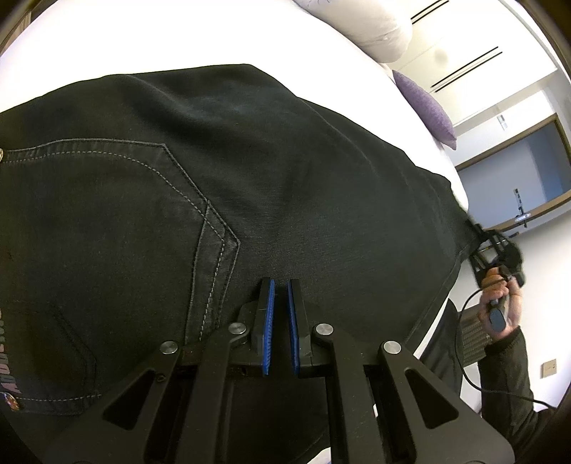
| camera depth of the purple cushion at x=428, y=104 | 26 in |
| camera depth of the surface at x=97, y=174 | 3 in |
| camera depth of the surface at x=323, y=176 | 6 in |
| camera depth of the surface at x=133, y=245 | 3 in |
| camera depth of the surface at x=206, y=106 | 5 in |
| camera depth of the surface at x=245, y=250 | 5 in |
